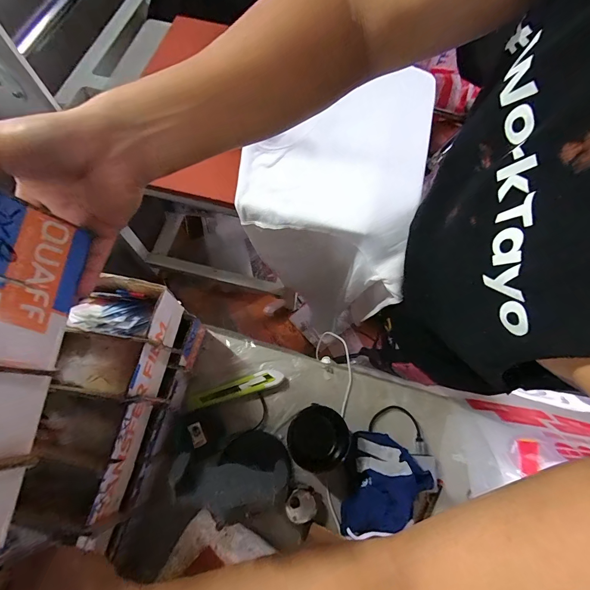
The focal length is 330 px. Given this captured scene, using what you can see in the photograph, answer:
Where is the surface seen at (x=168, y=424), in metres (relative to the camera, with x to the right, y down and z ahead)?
(-0.180, 0.184, 0.461)

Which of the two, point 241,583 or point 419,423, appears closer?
point 241,583

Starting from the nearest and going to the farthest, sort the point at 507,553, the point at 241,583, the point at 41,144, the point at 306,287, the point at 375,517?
the point at 507,553 < the point at 41,144 < the point at 241,583 < the point at 375,517 < the point at 306,287

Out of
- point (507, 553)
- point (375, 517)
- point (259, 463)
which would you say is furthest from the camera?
point (259, 463)

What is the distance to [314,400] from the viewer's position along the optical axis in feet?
1.739

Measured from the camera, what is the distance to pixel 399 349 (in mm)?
586

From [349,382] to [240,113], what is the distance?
16.78 inches

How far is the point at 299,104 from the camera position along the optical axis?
0.282 m

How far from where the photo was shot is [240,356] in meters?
0.552

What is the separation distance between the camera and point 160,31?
0.695 metres

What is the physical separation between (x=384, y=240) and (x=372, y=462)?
32.2cm

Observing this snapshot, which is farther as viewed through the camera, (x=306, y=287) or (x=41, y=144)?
(x=306, y=287)

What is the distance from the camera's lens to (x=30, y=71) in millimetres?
529

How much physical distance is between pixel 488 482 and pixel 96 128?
609 millimetres

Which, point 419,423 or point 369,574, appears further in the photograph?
point 419,423

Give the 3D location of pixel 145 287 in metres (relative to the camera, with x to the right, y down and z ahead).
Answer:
(-0.196, -0.010, 0.426)

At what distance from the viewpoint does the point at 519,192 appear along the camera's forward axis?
22.6 cm

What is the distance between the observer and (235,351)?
556mm

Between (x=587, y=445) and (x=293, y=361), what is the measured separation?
18.75 inches

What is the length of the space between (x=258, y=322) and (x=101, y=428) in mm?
965

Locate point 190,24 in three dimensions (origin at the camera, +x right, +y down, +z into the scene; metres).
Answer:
(-0.209, -0.538, 0.647)

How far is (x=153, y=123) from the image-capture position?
9.38 inches

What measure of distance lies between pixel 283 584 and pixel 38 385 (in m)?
0.231
